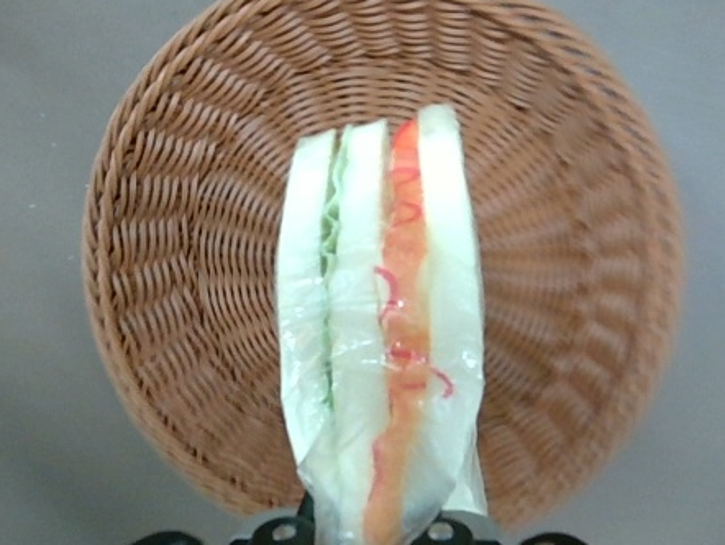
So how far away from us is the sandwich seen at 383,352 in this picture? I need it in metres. 0.134
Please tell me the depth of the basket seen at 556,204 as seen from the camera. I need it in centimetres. 32.8
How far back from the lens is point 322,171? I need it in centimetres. 15.7
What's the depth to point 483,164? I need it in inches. 12.8
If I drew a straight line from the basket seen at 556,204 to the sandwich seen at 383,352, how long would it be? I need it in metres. 0.224
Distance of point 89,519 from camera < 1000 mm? yes
